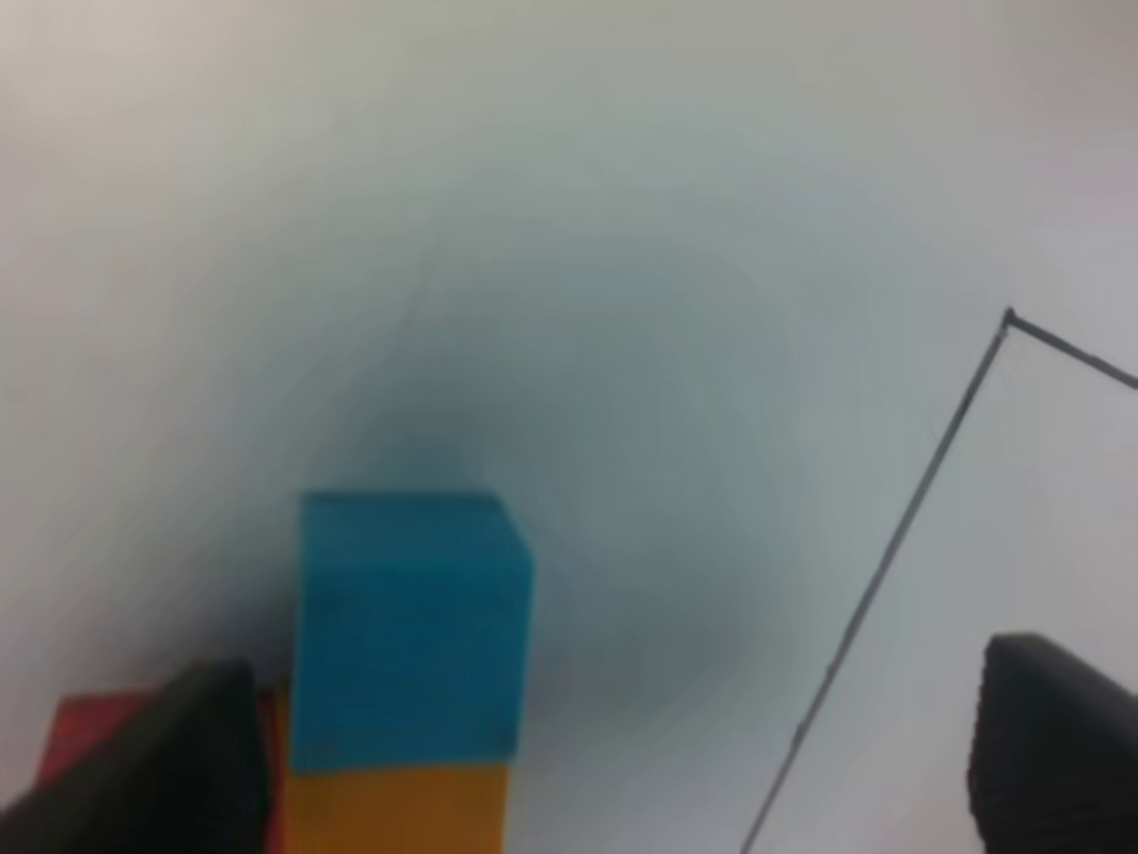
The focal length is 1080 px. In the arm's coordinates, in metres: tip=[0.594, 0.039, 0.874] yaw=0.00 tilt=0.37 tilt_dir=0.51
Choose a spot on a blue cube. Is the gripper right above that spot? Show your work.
Blue cube: pixel (408, 625)
Where the gripper would land: (418, 493)
Error right in the picture ≈ -0.009 m
Error up in the picture ≈ -0.013 m
Picture right, in the arm's axes = (cos(yaw), sin(yaw)) = (cos(0.00), sin(0.00)) = (1.000, 0.000)
Picture up, in the arm's axes = (-sin(yaw), cos(yaw)) = (0.000, 1.000)
Move = error right × picture right + error up × picture up = -0.009 × (1.000, 0.000) + (-0.013) × (0.000, 1.000) = (-0.009, -0.013) m
Goal = tip + move = (0.594, 0.039) + (-0.009, -0.013) = (0.585, 0.026) m
Length of the move = √((-0.009)² + (-0.013)²) = 0.016 m
Lined up (within 0.02 m)? 0.016 < 0.02, so yes
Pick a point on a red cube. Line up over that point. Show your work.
Red cube: pixel (79, 730)
Where the gripper would land: (418, 493)
Error right in the picture ≈ -0.060 m
Error up in the picture ≈ -0.040 m
Picture right, in the arm's axes = (cos(yaw), sin(yaw)) = (cos(0.00), sin(0.00)) = (1.000, 0.000)
Picture up, in the arm's axes = (-sin(yaw), cos(yaw)) = (0.000, 1.000)
Move = error right × picture right + error up × picture up = -0.060 × (1.000, 0.000) + (-0.040) × (0.000, 1.000) = (-0.060, -0.040) m
Goal = tip + move = (0.594, 0.039) + (-0.060, -0.040) = (0.534, -0.001) m
Length of the move = √((-0.060)² + (-0.040)²) = 0.072 m
Already lined up (within 0.02 m)? 0.072 ≥ 0.02, so no
